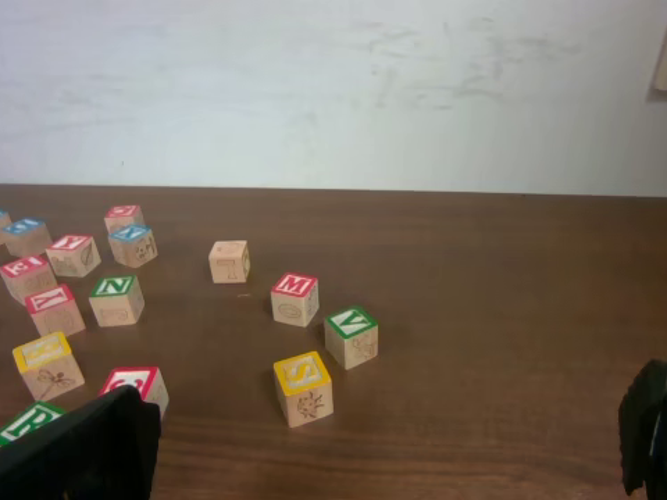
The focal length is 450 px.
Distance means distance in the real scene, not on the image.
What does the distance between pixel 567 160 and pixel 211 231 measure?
463 mm

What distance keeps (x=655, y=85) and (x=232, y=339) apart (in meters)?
0.56

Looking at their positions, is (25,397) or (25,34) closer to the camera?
(25,397)

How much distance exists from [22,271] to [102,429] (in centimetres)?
40.3

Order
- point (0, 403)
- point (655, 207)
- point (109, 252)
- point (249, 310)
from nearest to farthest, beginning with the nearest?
1. point (0, 403)
2. point (249, 310)
3. point (109, 252)
4. point (655, 207)

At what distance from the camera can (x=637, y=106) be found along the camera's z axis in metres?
0.53

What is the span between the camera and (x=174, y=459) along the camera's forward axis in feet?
0.91

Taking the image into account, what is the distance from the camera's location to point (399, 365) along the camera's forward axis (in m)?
0.34

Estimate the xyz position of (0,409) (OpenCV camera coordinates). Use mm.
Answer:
(-223, 107, 318)

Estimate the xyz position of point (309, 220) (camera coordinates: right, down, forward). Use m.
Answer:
(-0.028, -0.036, 0.549)

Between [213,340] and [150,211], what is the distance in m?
0.28

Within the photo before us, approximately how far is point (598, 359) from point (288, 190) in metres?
0.43

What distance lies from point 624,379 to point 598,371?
0.71 inches

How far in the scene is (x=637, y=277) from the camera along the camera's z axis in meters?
0.42

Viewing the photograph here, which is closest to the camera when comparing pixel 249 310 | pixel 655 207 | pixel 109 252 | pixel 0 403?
pixel 0 403

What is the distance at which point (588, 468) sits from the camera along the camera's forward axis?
256 millimetres

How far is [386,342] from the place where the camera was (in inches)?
14.12

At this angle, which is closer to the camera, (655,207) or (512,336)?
(512,336)

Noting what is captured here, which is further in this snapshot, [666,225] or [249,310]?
[666,225]

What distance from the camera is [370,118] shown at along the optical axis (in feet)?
1.88

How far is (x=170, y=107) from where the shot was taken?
0.59 metres

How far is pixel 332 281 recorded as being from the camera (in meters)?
0.43

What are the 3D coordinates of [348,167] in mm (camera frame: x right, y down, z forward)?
(21, -112, 610)
